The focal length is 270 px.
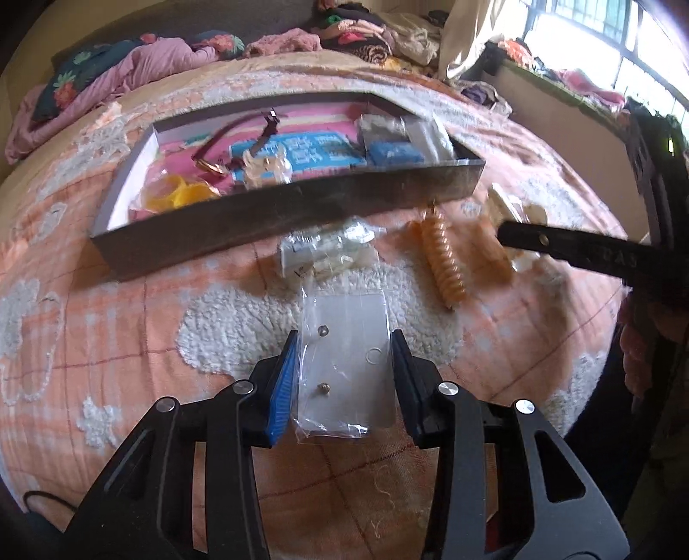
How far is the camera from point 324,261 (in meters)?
0.144

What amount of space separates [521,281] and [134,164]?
34.7 centimetres

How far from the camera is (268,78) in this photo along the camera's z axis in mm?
501

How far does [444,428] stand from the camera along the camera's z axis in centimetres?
6.3

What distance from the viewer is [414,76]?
1.859ft

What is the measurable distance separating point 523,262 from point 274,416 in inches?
7.38

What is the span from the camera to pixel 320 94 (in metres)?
0.294

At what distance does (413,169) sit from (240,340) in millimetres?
150

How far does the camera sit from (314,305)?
0.409ft

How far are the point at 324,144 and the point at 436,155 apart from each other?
11.2 centimetres

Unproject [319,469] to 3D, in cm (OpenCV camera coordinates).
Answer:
(-1.1, 8.5, 9.3)

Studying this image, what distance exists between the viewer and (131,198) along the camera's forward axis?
16.5cm

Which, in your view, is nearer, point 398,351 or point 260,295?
point 398,351

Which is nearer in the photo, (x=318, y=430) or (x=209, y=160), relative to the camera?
(x=318, y=430)

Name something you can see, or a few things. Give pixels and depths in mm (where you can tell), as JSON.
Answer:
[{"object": "open grey box", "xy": [302, 211], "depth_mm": 159}, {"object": "window ledge", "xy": [556, 85]}, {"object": "peach spiral hair tie", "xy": [444, 263]}, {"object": "small clear packet", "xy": [327, 250]}]

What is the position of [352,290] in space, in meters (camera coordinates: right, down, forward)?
(0.005, 0.009, 0.150)

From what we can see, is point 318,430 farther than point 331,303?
No

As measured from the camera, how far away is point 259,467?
0.292ft
